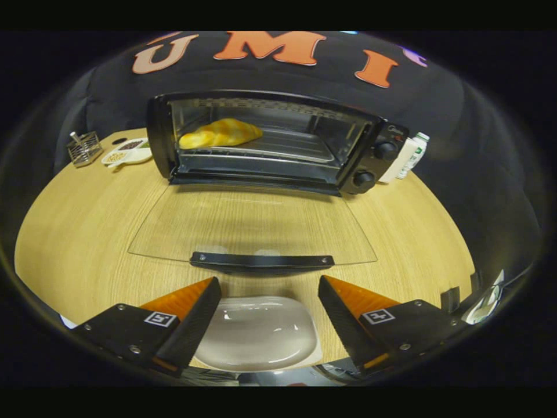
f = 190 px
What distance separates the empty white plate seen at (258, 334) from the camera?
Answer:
15.2 centimeters
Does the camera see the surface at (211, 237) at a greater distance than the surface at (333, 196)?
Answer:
no
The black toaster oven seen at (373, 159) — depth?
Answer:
26.2 centimeters
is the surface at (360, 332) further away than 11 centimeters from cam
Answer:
no
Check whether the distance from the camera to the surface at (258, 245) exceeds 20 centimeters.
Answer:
yes
